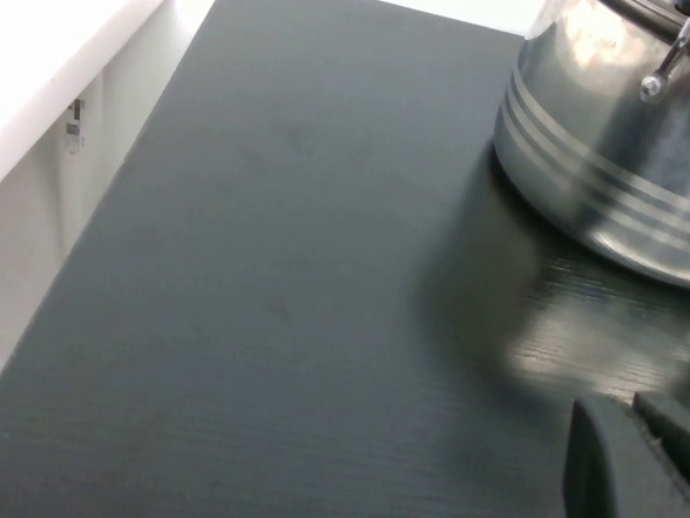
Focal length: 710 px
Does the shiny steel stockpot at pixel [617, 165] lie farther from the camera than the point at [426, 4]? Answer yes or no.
no
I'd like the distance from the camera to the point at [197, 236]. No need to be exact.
324 millimetres
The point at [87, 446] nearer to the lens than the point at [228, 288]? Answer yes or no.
yes
